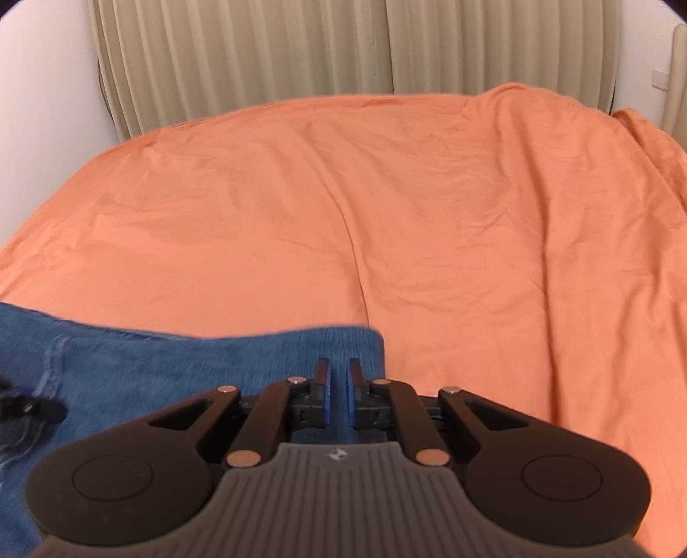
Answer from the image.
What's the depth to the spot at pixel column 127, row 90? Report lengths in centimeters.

I'd say 112.4 cm.

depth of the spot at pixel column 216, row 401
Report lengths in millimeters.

About 79 mm from the camera.

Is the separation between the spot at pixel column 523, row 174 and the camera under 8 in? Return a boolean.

False

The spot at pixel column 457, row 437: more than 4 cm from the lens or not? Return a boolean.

True

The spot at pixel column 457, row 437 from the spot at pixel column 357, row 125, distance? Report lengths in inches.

Approximately 20.1 in.

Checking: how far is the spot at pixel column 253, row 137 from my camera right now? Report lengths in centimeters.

47.1 cm, roughly.

